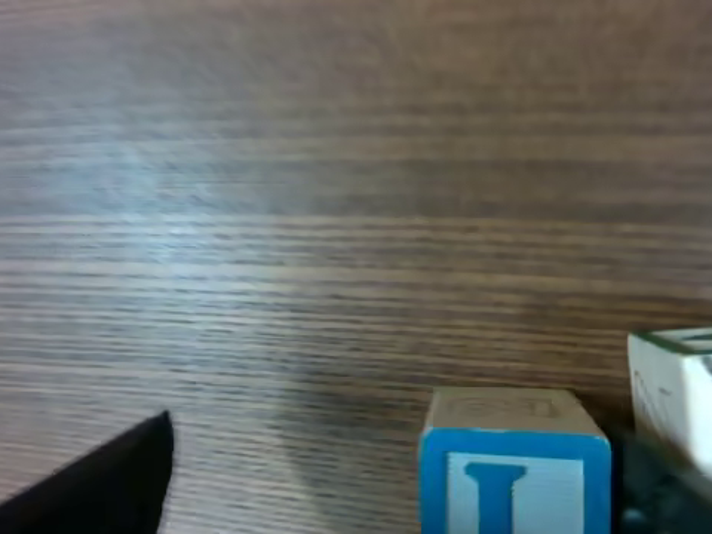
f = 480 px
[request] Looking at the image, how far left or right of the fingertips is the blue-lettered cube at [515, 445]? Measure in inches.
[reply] right: 0.9
